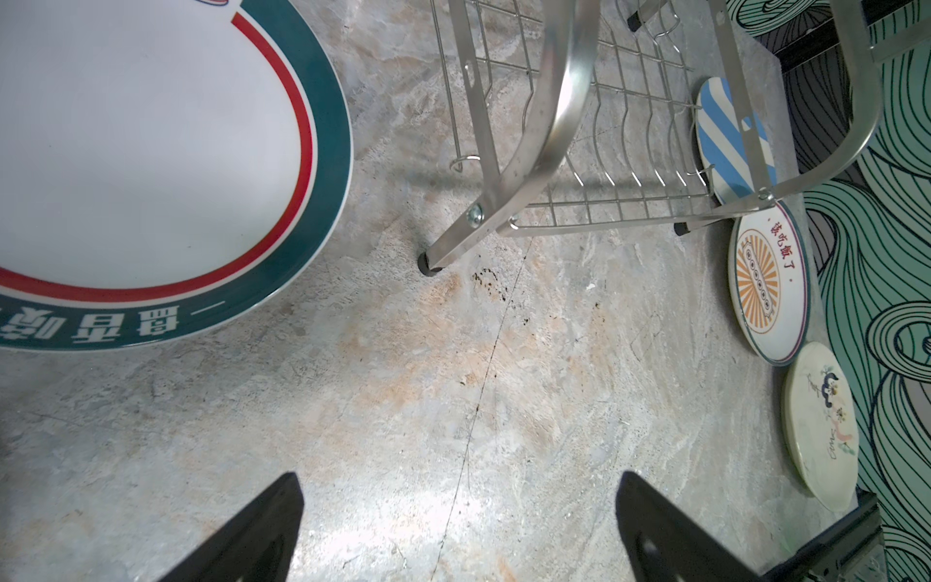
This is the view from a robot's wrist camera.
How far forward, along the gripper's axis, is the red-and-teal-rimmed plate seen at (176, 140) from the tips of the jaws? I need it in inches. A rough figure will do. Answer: It's 5 inches.
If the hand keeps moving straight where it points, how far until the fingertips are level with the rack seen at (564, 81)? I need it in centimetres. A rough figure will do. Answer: Close to 5 centimetres.
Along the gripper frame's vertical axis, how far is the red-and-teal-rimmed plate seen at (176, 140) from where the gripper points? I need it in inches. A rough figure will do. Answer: It's 3 inches up in the gripper's frame.
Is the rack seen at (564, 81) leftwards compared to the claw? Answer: No
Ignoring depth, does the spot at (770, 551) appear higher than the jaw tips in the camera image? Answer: No.
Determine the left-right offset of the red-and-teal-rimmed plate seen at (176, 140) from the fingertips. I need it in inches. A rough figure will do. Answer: I'd say 5 inches to the left.
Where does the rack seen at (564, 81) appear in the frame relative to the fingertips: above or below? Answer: In the frame, the rack seen at (564, 81) is above the fingertips.
